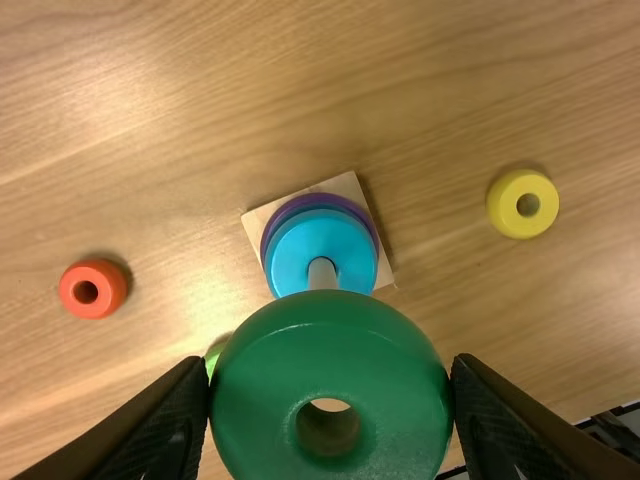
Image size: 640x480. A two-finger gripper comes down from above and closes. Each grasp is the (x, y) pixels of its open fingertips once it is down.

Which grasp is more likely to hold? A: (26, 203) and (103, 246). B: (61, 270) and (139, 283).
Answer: B

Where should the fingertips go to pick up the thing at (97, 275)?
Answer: [[74, 246], [123, 322]]

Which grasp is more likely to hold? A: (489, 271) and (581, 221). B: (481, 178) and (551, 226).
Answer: B

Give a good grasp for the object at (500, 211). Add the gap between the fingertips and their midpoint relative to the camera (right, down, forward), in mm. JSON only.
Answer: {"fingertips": [[506, 249], [525, 156]], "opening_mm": 69, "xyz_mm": [141, -25, 286]}

